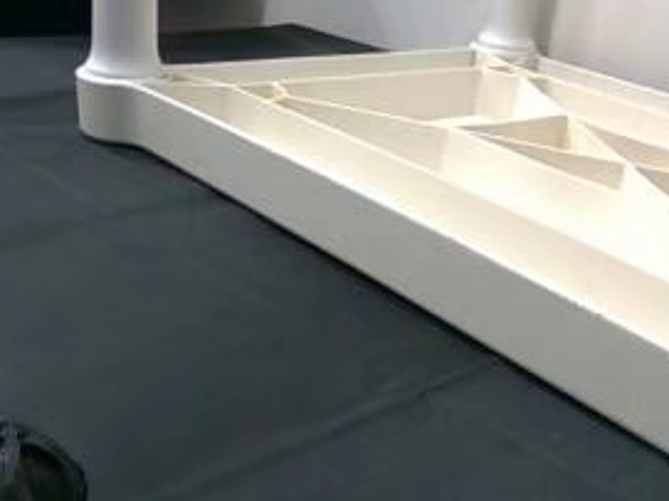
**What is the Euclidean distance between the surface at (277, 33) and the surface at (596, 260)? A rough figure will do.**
61cm

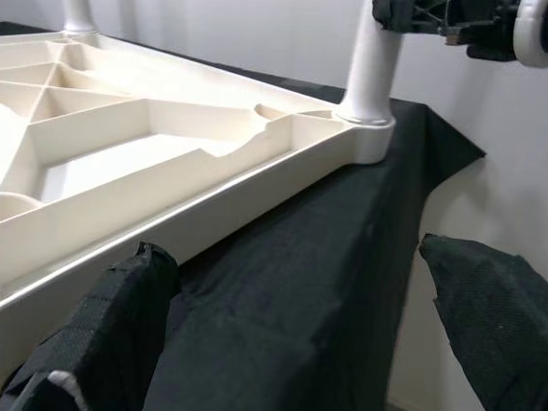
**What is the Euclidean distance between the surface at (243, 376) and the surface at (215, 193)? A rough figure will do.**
10cm

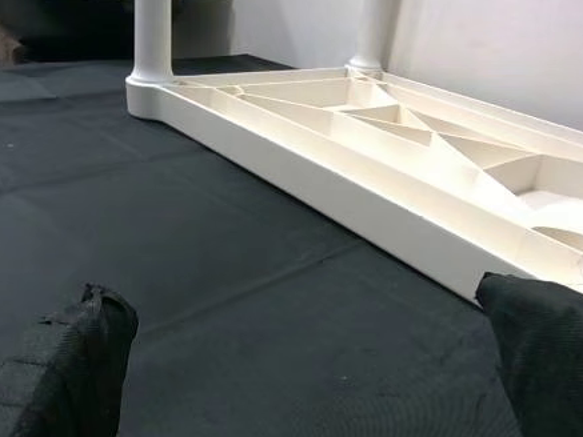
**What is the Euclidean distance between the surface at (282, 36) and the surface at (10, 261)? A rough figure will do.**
71cm

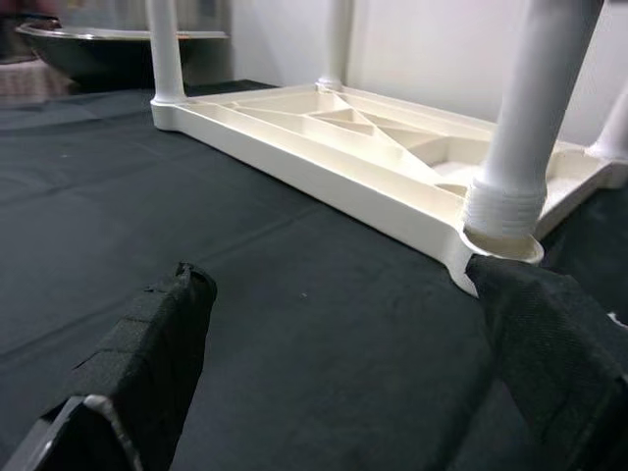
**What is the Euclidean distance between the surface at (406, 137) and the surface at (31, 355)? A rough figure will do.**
45cm

